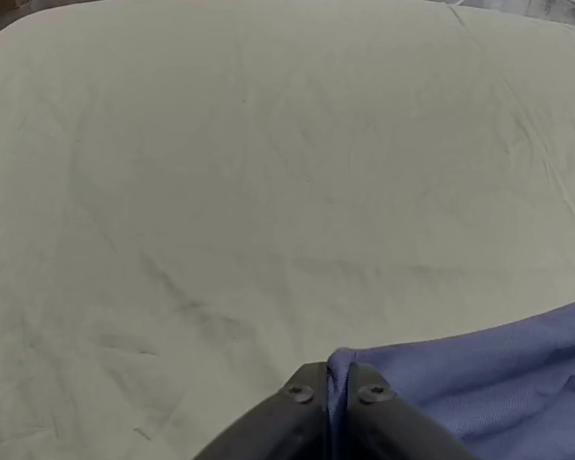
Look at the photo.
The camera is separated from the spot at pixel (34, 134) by 32.7cm.
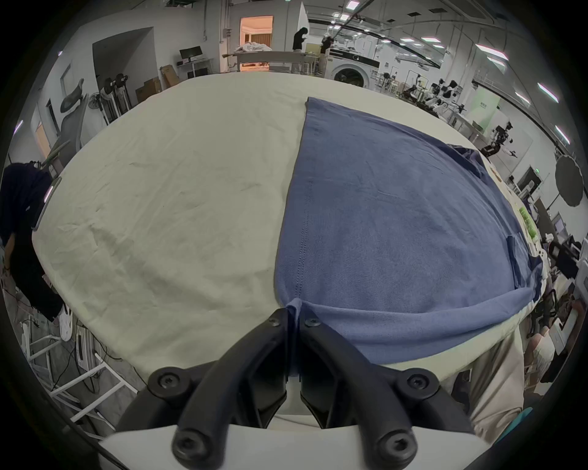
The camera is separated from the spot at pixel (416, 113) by 55.5cm.
